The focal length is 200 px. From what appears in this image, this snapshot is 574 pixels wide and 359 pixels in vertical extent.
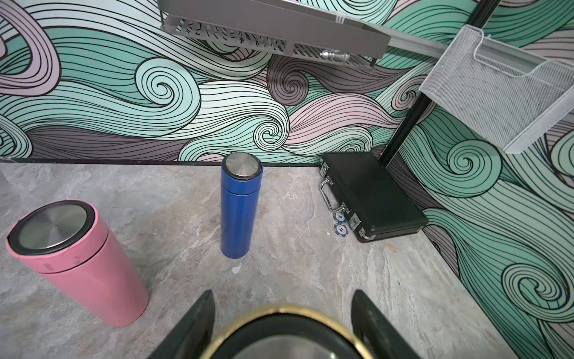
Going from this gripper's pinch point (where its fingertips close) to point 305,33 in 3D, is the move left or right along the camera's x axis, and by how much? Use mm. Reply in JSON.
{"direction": "right", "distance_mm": 37}

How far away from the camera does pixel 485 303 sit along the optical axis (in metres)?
0.528

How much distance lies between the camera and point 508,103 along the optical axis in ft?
1.354

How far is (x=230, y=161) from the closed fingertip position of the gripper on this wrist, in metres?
0.238

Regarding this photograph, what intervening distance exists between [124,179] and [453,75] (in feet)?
2.873

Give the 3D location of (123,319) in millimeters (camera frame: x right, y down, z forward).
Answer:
(-244, 194, 306)

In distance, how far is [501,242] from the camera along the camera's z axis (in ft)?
1.637

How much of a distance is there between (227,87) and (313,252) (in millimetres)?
452

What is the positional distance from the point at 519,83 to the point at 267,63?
20.96 inches

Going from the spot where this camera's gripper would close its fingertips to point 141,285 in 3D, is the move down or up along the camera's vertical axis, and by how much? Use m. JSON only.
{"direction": "down", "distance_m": 0.104}

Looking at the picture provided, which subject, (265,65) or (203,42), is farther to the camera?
(265,65)

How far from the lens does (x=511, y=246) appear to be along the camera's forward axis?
481 mm

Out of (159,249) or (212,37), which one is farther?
(159,249)

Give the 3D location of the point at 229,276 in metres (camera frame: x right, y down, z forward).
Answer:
(-0.110, 0.179, 0.409)

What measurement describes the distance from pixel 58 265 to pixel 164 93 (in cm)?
43.1

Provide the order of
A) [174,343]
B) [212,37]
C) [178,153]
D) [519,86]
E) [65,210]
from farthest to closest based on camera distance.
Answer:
[178,153] → [519,86] → [212,37] → [65,210] → [174,343]

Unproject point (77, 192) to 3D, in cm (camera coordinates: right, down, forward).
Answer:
(-47.7, 2.0, 46.5)

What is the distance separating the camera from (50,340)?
0.296m

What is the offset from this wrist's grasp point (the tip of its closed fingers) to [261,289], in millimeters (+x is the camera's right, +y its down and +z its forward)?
(-44, 150, 310)

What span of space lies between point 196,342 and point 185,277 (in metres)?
0.374

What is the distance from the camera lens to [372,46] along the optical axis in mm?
379

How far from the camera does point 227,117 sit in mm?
580

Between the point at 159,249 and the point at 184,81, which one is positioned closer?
the point at 159,249

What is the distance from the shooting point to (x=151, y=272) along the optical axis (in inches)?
15.14

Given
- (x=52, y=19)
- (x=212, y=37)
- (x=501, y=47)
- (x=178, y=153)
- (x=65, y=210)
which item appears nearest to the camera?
(x=65, y=210)

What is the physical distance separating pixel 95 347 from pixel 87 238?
22.8cm

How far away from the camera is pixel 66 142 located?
0.517 meters
